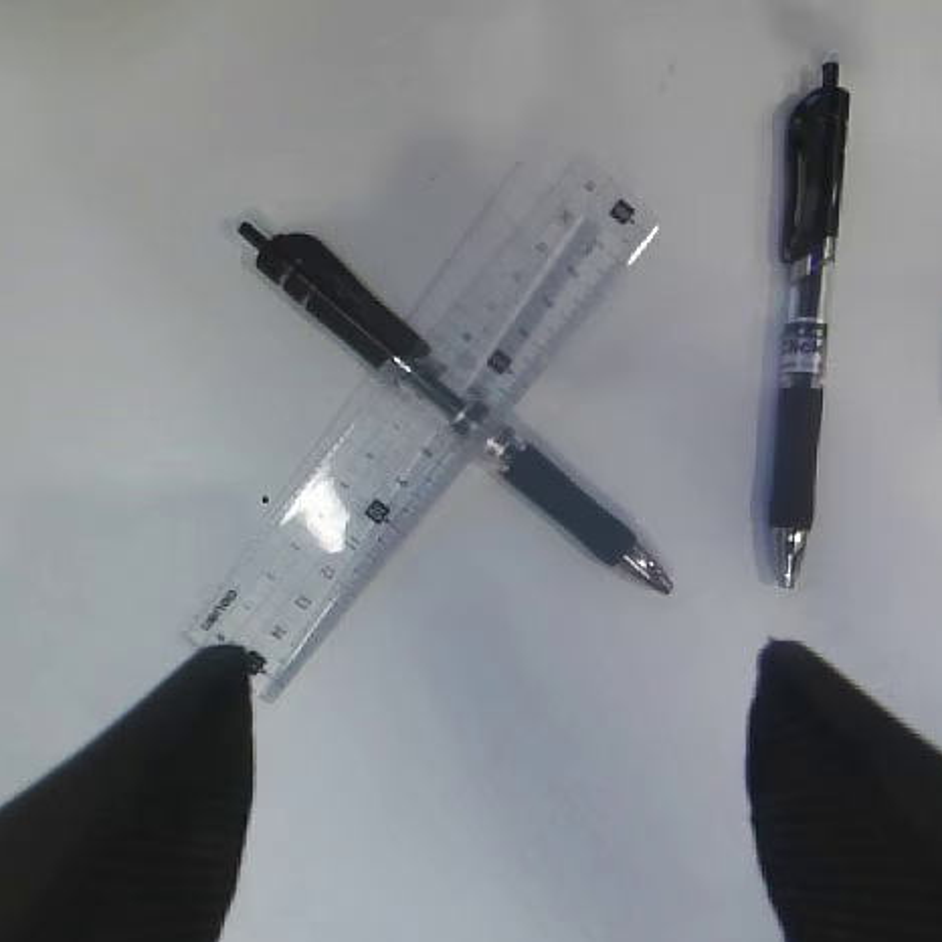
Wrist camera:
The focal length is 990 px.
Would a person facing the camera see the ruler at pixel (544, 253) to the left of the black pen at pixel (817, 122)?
no
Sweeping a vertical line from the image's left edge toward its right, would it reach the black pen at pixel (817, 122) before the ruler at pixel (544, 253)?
no
